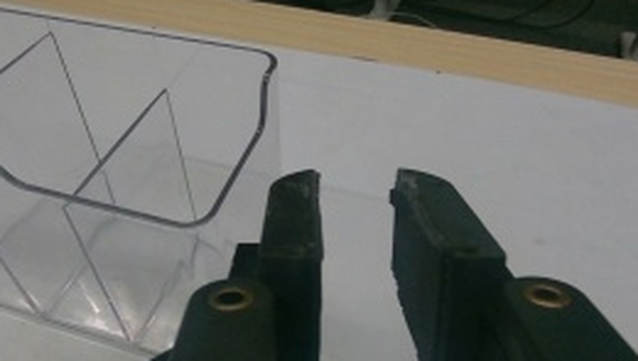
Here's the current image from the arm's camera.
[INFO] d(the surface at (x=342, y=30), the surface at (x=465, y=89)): 127 mm
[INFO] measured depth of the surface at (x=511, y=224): 251 mm
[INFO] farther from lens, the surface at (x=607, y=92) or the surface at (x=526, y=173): the surface at (x=607, y=92)
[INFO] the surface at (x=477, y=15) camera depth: 1677 mm
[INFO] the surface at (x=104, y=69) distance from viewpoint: 205 mm
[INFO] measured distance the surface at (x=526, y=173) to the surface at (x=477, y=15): 1541 mm
